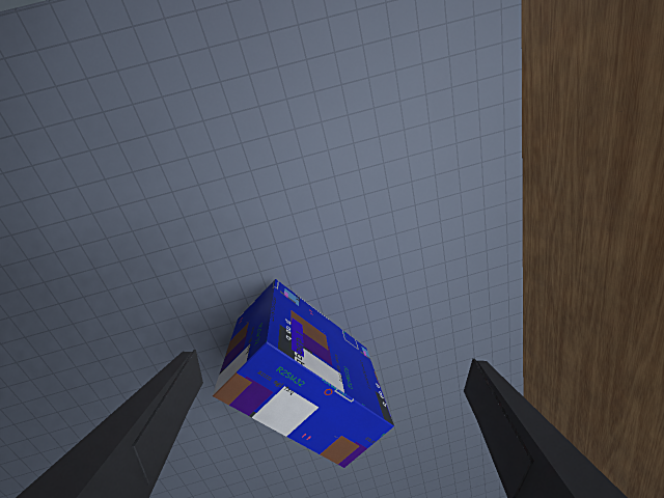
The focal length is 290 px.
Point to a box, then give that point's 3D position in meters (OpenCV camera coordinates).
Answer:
(303, 378), at (-0.021, 0.094, 0.209)

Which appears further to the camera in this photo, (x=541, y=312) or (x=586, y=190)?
(x=541, y=312)

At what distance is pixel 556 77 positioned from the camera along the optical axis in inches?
19.50

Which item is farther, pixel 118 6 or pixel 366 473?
pixel 366 473

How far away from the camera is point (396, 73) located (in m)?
0.239

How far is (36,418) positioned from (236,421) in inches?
8.14

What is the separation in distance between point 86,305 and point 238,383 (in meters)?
0.186

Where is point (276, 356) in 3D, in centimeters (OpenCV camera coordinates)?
(-3.9, 7.5, 20.0)

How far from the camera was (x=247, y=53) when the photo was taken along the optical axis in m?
0.222

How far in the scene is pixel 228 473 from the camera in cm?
37.2

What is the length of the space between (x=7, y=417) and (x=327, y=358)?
0.356 m

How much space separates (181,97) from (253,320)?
0.624 feet

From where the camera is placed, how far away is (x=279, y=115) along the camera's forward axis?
23.9 centimetres

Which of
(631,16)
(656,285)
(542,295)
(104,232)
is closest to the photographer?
(104,232)

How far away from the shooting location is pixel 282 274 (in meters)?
0.287

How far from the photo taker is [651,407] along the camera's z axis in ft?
1.611

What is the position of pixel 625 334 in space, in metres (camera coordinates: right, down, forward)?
(0.511, 0.149, 0.501)

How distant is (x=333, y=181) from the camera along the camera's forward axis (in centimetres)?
26.3
